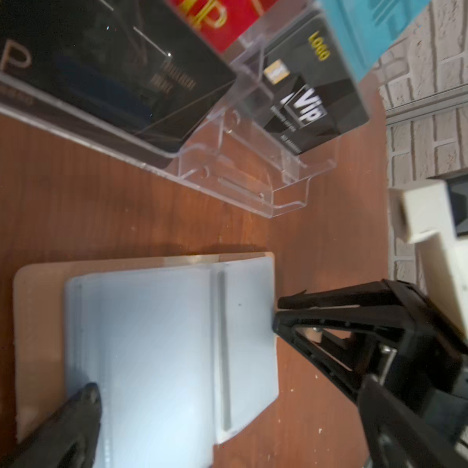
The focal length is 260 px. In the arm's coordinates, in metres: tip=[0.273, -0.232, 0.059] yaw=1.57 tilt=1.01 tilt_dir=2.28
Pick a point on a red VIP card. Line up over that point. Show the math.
Red VIP card: at (221, 20)
Spot straight below the gripper: (156, 369)
Gap right in the image ≈ -0.005 m (as if seen from straight overhead; perspective puts the point's pixel right of the landing spot)
Gap up in the image ≈ 0.135 m
Image right, in the arm's axes = (cos(yaw), sin(yaw)) = (cos(1.57), sin(1.57)) = (0.001, 1.000)
Image up, in the arm's axes = (-sin(yaw), cos(yaw)) = (-1.000, 0.001)
Move = gap right × image right + gap up × image up = -0.005 × (0.001, 1.000) + 0.135 × (-1.000, 0.001) = (-0.135, -0.005) m
New position = tip + move = (0.273, -0.232) + (-0.135, -0.005) = (0.138, -0.237) m
Length of the move = √((-0.135)² + (-0.005)²) = 0.135 m
Lined up to begin with (within 0.02 m)? 0.135 ≥ 0.02, so no
